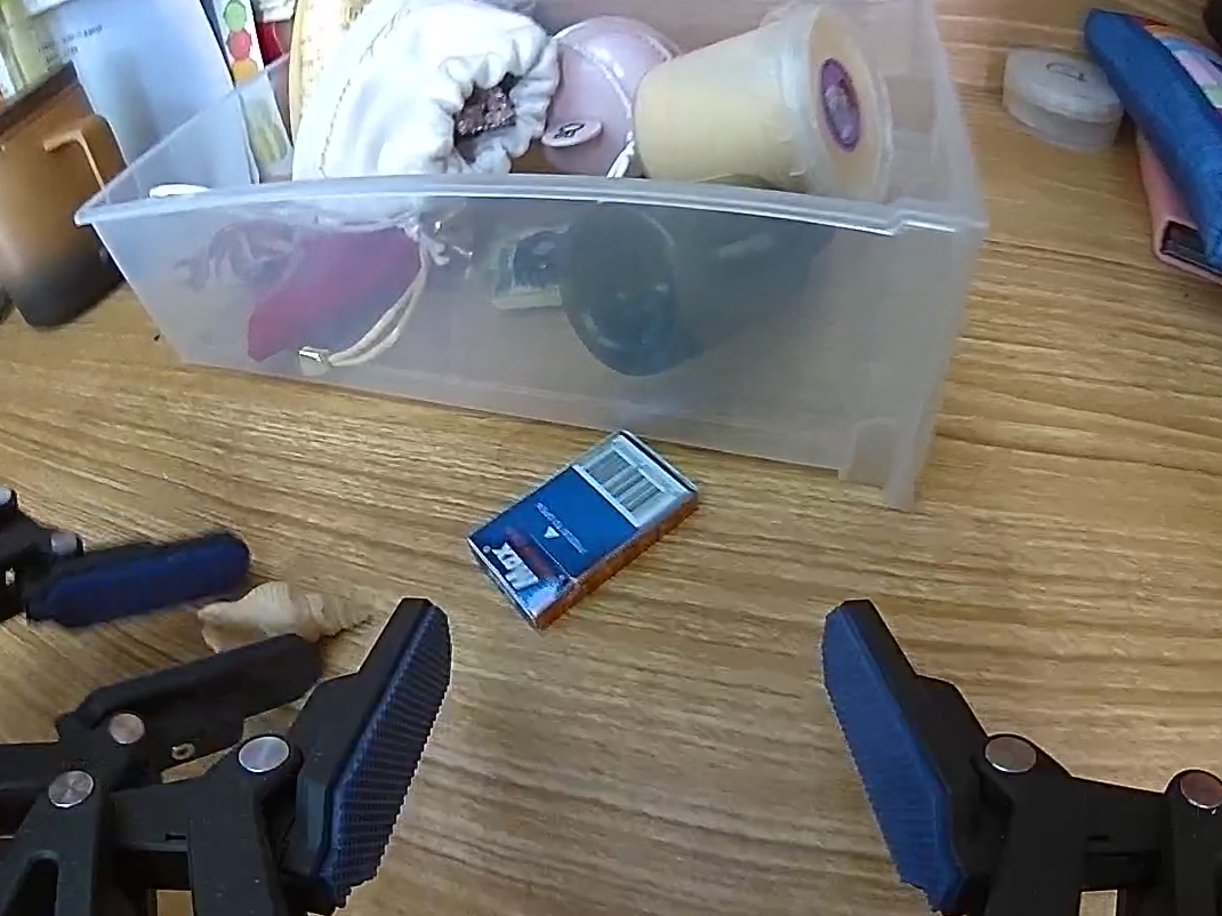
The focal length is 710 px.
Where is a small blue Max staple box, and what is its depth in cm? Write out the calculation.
Location: (614, 501)
Opposite edges: (500, 586), (665, 461)
Apparent size = √((665 − 500)² + (586 − 461)²) = 207 px
True size ≈ 4.8 cm
Depth = focal length × true size ÷ apparent size = 710 × 4.8 ÷ 207 = 16.5 cm
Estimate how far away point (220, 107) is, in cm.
21.7
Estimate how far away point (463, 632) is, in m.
0.148
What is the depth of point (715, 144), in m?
0.192
